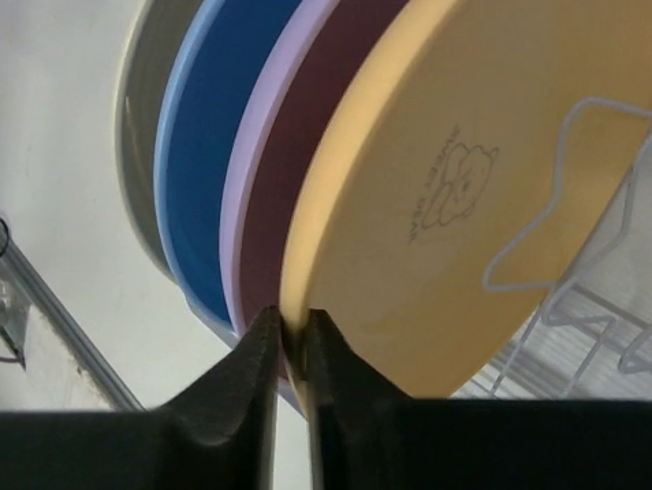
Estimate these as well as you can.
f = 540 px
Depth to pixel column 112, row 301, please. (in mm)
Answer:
576 mm
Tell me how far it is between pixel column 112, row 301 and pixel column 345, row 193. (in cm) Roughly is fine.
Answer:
52 cm
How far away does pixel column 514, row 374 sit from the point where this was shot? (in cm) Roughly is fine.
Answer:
30 cm
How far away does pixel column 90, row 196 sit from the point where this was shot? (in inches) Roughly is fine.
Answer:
23 in
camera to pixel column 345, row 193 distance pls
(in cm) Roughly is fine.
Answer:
12 cm
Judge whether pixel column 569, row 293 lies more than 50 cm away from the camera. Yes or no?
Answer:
no
